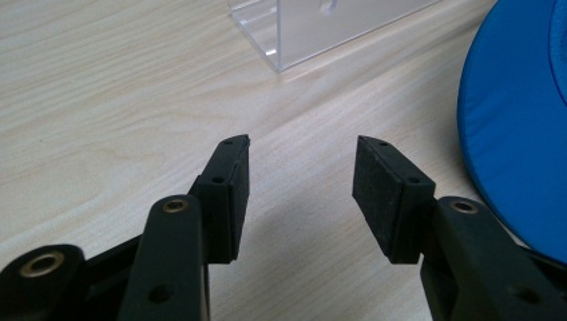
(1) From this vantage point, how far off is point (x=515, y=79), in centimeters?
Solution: Roughly 13.3 centimeters.
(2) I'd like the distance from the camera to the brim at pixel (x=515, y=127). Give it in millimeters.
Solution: Roughly 132 millimeters.
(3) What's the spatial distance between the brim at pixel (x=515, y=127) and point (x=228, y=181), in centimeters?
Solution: Roughly 13.5 centimeters.
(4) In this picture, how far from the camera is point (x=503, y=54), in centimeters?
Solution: Roughly 13.2 centimeters.
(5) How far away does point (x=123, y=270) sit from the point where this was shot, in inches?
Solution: Roughly 2.6 inches.
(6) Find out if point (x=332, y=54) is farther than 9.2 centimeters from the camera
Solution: Yes.
